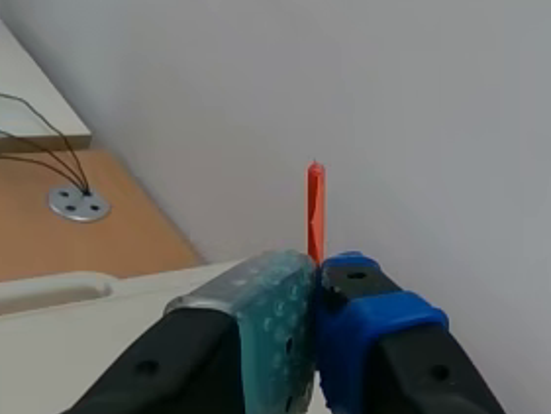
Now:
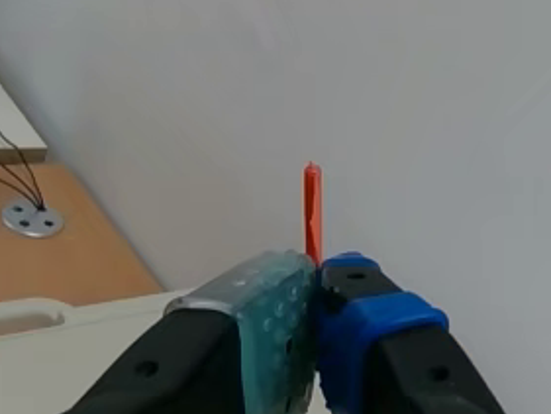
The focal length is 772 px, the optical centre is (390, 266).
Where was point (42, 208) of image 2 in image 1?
[87, 193]
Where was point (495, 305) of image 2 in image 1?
[547, 270]
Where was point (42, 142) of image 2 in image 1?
[86, 128]
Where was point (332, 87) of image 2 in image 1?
[373, 54]
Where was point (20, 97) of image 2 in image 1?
[64, 85]
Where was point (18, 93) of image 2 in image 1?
[62, 81]
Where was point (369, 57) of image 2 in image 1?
[411, 21]
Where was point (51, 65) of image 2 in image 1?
[93, 51]
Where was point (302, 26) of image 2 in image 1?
out of view
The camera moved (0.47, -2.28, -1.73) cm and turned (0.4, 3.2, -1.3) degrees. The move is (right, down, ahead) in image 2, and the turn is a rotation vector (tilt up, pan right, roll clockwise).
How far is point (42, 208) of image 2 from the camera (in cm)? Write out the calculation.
Same point in image 1: (87, 193)
Lens distortion: small
With the camera's turn undone = (87, 193) rotated by (-0.4, -3.2, 1.3) degrees = (38, 189)
Disparity in y = 189 - 208 = -19 px
Pixels from centre = 189 - 266 = -77 px
Depth = (focal length · move down - pixels from centre · move ahead) / disparity = (772 · (-2.28) - (-77) · (-1.73)) / (-19) = (-1760.16 - 133.21) / (-19) = -1893.37 / (-19) = 99.7 cm
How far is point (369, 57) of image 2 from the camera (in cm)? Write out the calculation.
Same point in image 1: (411, 21)
Lens distortion: small
With the camera's turn undone = (411, 21) rotated by (-0.4, -3.2, 1.3) degrees = (373, 27)
Disparity in y = 27 - 57 = -30 px
Pixels from centre = 27 - 266 = -239 px
Depth = (focal length · move down - pixels from centre · move ahead) / disparity = (772 · (-2.28) - (-239) · (-1.73)) / (-30) = (-1760.16 - 413.47) / (-30) = -2173.63 / (-30) = 72.5 cm
